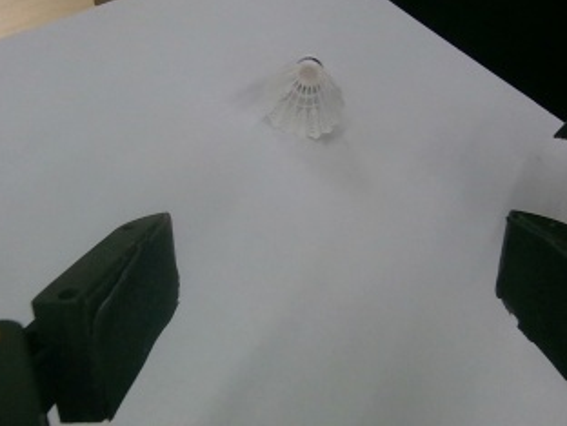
What gripper opening do I need for the white shuttlecock? In cm, please. No need to be exact. Answer in JSON. -> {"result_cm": 6}
Depth estimate for the white shuttlecock, please. In cm, please. No need to be exact. Answer in JSON. -> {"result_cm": 35}
